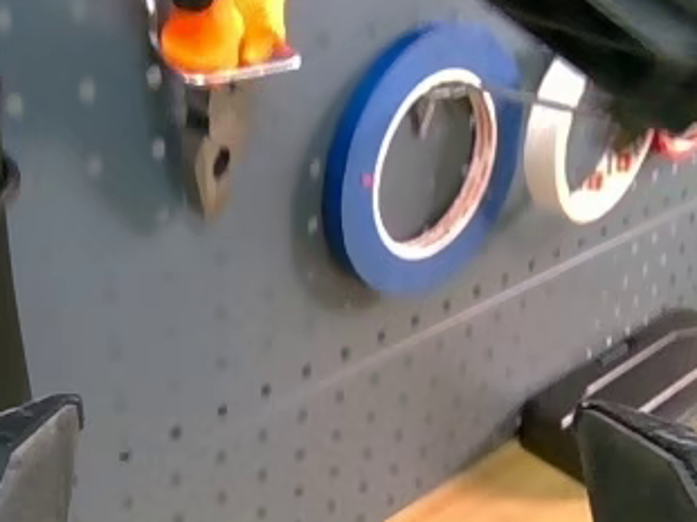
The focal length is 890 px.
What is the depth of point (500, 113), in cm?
39.2
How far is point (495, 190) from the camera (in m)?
0.411
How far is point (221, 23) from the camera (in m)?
0.251
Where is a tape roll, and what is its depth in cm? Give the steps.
Pixel: (444, 55)
Endpoints: (379, 292), (468, 25)
Size in pixels = √((468 - 379)² + (292 - 25)²) = 281 px
True size ≈ 11.4 cm
Depth = focal length × true size / size in pixels = 890 × 11.4 / 281 = 36.1 cm
